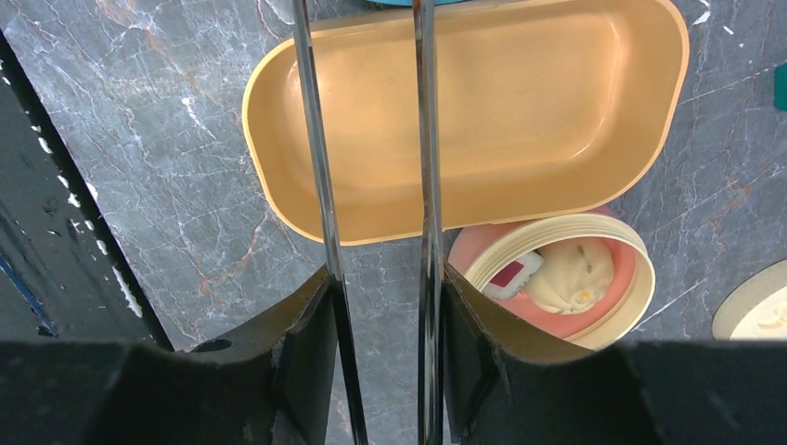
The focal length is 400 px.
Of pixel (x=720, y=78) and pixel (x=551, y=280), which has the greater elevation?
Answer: pixel (x=551, y=280)
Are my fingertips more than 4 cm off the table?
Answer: yes
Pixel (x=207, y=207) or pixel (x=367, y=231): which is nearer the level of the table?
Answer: pixel (x=207, y=207)
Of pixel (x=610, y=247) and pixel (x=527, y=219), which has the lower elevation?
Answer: pixel (x=610, y=247)
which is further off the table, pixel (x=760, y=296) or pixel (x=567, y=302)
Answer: pixel (x=567, y=302)
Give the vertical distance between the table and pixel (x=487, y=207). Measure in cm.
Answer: 2.9
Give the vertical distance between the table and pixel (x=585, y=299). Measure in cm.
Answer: 3.9
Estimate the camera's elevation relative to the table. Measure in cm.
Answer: 20.9
